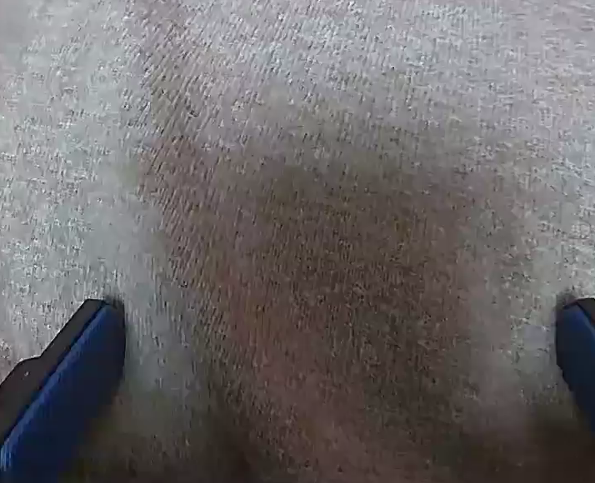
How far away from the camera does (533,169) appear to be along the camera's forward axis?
0.439 ft

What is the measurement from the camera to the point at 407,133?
14.1 cm

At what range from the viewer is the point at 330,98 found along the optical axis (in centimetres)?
14.6

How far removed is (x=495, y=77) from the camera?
0.476 feet

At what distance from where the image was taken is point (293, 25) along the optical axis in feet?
0.514

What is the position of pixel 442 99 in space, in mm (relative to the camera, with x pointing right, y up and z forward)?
(43, 41, 144)

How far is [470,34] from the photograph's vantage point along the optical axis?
152mm

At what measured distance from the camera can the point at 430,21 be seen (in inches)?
6.08

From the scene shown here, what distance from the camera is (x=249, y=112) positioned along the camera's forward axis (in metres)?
0.146

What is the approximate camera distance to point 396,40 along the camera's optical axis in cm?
15.2
